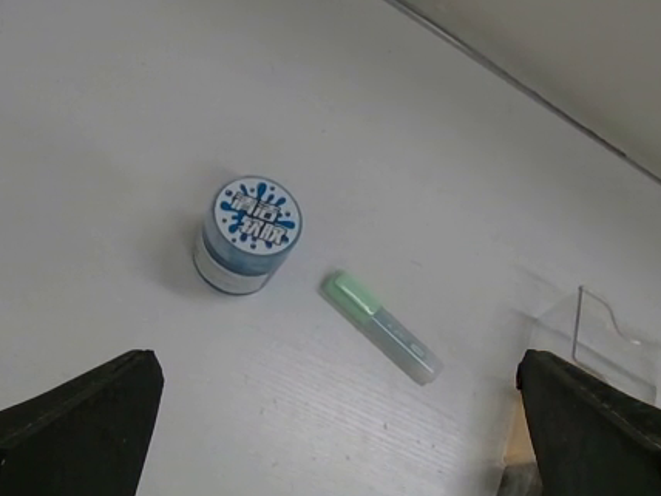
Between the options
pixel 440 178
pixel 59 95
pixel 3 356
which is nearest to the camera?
pixel 3 356

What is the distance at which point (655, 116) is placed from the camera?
2.211ft

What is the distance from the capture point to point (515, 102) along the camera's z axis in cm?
67.0

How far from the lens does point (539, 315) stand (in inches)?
21.89

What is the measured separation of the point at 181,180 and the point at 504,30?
402mm

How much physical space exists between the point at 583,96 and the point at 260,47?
37.4 cm

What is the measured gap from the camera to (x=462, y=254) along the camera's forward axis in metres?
0.554

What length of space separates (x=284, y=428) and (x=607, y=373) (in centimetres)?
32.4

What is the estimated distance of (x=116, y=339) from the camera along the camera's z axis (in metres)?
0.417

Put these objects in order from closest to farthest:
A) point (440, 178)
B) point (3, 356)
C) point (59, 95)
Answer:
point (3, 356), point (59, 95), point (440, 178)

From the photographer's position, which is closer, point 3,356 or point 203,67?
point 3,356

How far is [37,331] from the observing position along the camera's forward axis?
40.2cm

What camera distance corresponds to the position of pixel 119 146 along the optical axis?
0.479 m

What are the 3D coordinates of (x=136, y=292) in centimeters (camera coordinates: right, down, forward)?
(-13.7, 3.2, 43.6)

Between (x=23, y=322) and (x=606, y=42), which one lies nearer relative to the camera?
(x=23, y=322)

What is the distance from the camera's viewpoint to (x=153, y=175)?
1.572 feet

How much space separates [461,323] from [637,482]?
0.444 m

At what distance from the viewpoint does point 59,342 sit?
404 millimetres

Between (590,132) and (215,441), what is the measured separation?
22.19 inches

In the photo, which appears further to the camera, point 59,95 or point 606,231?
point 606,231

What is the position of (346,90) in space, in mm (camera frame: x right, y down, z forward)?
(16, -149, 587)

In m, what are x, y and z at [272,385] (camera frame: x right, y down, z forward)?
(-0.042, 0.101, 0.440)

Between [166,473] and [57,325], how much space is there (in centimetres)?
12.2
